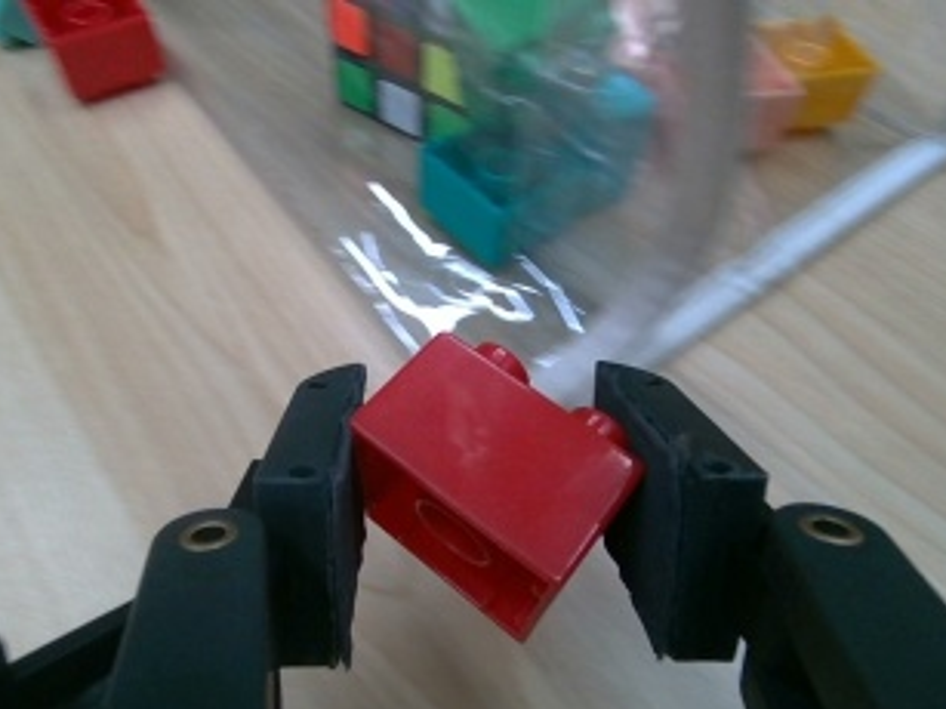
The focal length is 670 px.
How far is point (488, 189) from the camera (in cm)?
16.8
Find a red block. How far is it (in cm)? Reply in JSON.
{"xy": [500, 473], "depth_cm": 7.4}
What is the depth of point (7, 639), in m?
0.12
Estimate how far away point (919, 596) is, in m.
0.06
